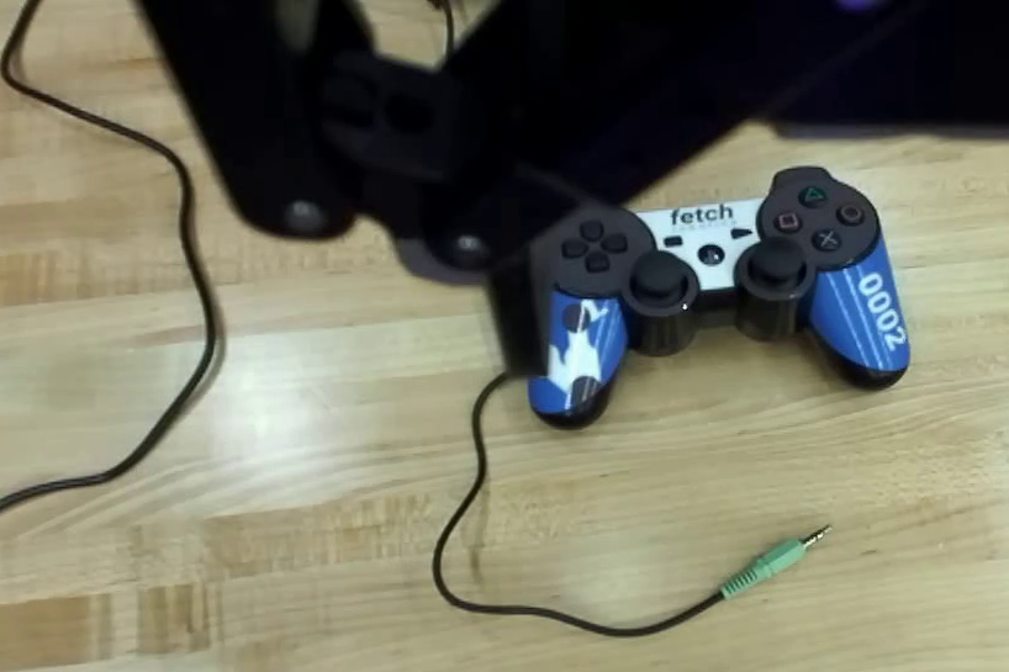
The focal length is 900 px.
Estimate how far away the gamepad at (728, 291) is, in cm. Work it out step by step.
Actual span ≈ 11.7 cm
Opposite edges: (546, 315), (892, 271)
Span in pixels = √((892 - 546)² + (315 - 271)²) = 349 px
Distance = focal length · actual span / span in pixels = 900 · 11.7 / 349 = 30.2 cm
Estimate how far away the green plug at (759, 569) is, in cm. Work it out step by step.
Actual span ≈ 4.2 cm
Opposite edges: (721, 593), (829, 528)
Span in pixels = √((829 - 721)² + (593 - 528)²) = 126 px
Distance = focal length · actual span / span in pixels = 900 · 4.2 / 126 = 30.0 cm
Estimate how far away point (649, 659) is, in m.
0.285
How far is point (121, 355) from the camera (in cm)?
32.4
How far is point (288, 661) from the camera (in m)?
0.284
